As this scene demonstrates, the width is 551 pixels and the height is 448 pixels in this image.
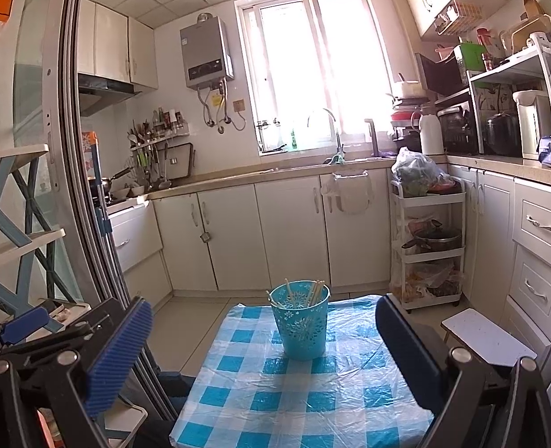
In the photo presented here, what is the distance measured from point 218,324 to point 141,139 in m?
1.596

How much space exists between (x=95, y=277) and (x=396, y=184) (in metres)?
1.242

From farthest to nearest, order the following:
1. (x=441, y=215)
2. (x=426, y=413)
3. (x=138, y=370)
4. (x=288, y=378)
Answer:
(x=441, y=215) → (x=138, y=370) → (x=288, y=378) → (x=426, y=413)

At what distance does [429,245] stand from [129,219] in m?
1.633

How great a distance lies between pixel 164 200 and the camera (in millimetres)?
1679

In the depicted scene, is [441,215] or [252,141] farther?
[252,141]

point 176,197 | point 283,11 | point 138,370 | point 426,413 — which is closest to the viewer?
point 426,413

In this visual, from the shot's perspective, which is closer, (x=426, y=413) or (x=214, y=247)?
(x=426, y=413)

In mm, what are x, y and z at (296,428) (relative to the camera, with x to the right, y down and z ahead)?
(42, 365, 392)

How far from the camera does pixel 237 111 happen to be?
1.980m

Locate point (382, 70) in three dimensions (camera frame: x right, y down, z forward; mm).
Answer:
(837, -1179, 1772)

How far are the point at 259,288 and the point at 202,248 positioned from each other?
0.446m

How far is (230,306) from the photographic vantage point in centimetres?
169.7

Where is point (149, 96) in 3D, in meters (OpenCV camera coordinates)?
(-1.097, -1.117, 2.036)

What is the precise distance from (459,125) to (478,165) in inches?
21.07

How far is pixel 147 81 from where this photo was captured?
1.873 metres

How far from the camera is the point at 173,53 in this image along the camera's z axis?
6.285 ft

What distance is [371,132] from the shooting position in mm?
1732

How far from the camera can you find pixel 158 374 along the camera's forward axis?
816mm

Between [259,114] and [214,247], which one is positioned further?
[259,114]

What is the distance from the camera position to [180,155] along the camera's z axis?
205.7cm

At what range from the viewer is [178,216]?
1688 mm

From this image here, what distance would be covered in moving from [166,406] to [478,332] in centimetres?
105.4
